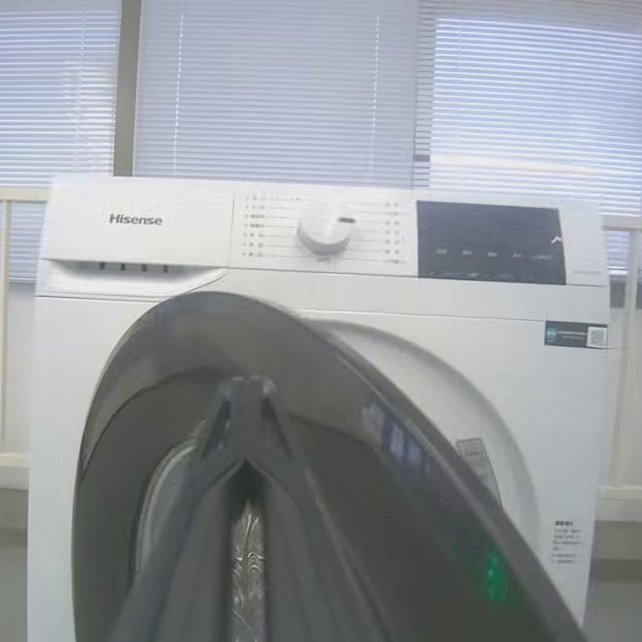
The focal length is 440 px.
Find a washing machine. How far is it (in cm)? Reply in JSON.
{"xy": [490, 326], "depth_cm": 42.0}
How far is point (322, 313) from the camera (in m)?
0.422
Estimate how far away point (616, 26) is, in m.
1.207
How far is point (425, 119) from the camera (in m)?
1.251
